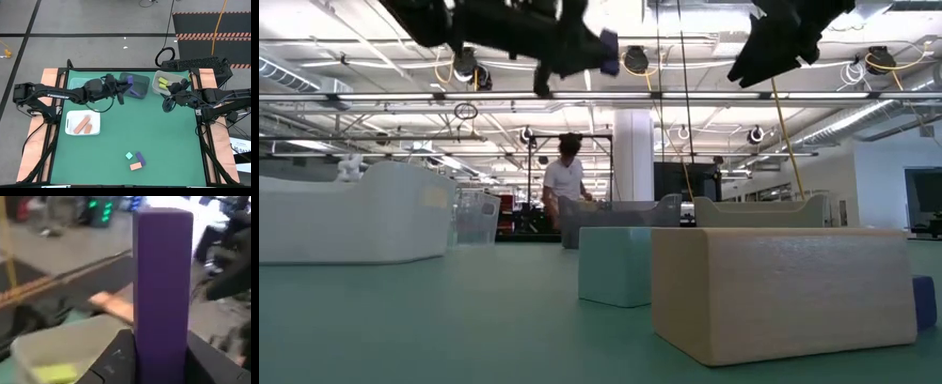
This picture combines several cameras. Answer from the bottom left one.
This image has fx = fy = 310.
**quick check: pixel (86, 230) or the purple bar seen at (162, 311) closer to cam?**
The purple bar seen at (162, 311).

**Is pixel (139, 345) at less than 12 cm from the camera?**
Yes.

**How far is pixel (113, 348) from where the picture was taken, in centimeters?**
8.9 cm.

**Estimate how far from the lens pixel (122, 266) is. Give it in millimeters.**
3512 mm.

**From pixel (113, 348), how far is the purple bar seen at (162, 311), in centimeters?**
1.8 cm.

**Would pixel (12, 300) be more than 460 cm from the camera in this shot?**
No.

